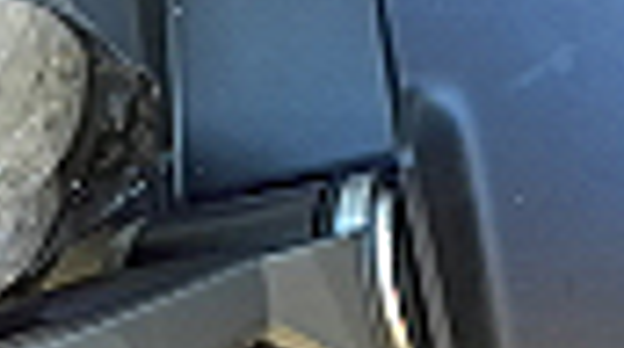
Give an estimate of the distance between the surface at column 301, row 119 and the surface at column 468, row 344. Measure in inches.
7.3 in

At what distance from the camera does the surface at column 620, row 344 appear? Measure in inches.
13.8 in

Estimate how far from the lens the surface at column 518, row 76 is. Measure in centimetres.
38.9 cm

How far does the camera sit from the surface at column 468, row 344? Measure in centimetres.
37.1 cm

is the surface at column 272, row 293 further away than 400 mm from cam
no

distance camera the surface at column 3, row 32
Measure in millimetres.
262 mm

